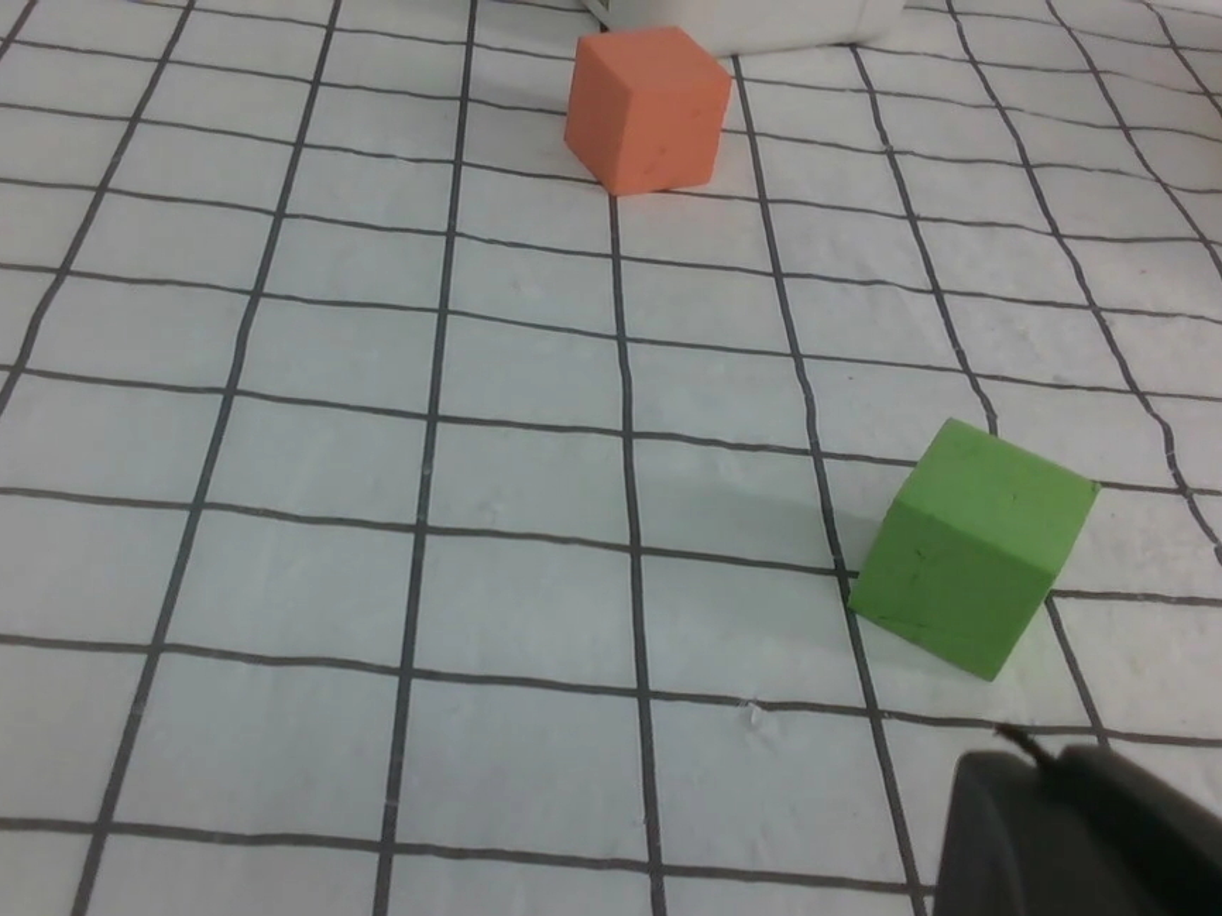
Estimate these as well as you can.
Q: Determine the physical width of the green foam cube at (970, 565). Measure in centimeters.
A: I'd say 3.4 cm.
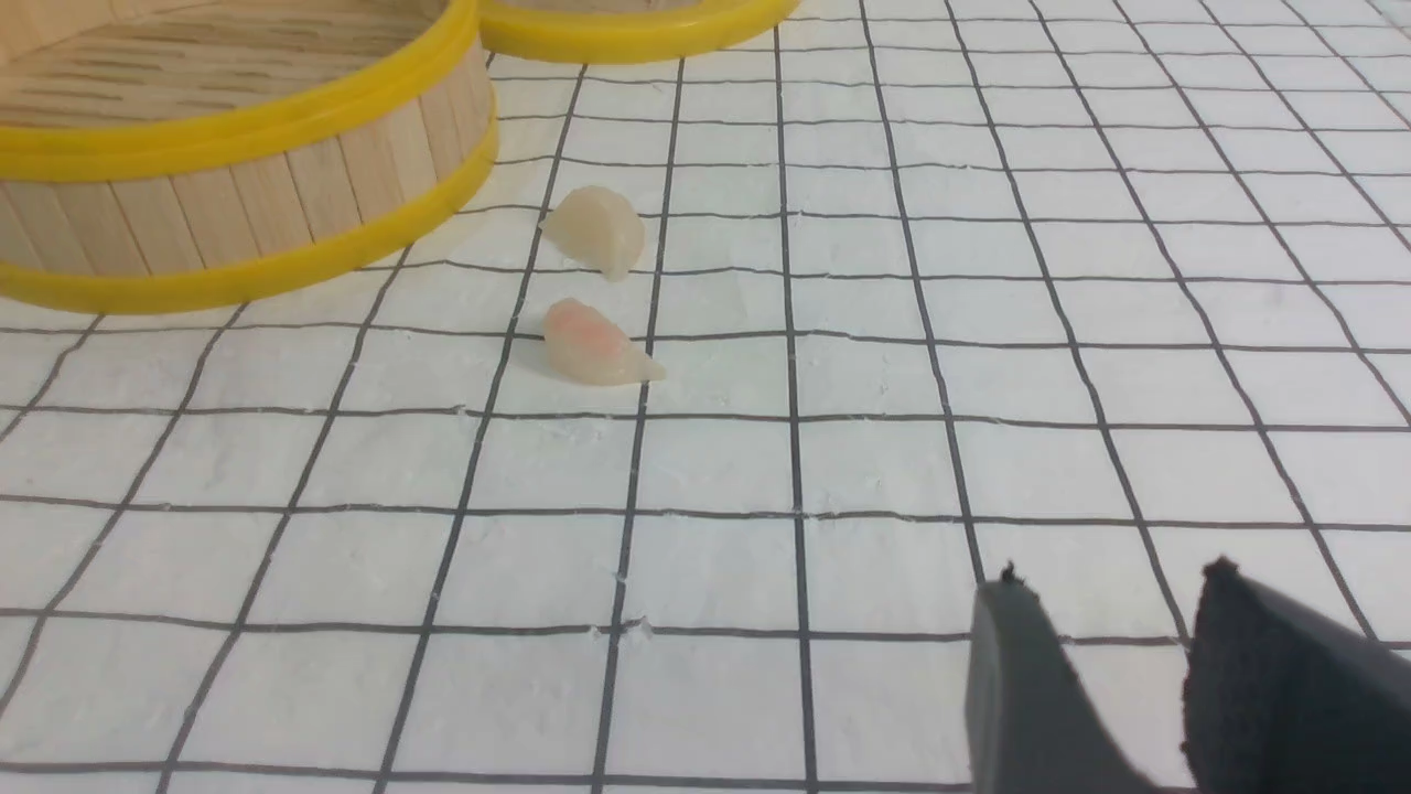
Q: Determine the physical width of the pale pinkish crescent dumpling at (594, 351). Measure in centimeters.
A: I'd say 2.2 cm.
